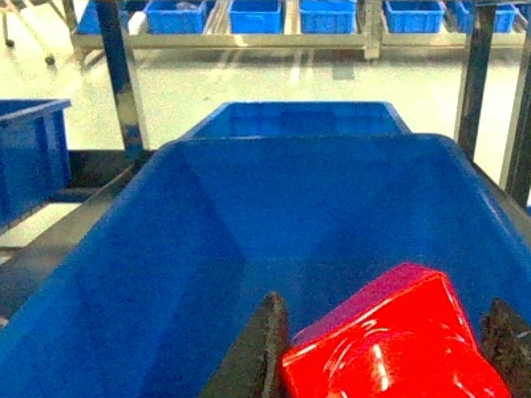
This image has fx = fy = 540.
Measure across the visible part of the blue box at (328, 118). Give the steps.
Actual size ≈ 32.7 cm
Endpoints: (203, 120), (398, 117)
Size in pixels = √((398 - 203)² + (120 - 117)²) = 195 px
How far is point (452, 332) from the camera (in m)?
0.080
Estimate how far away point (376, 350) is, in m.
0.077
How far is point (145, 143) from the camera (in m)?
1.066
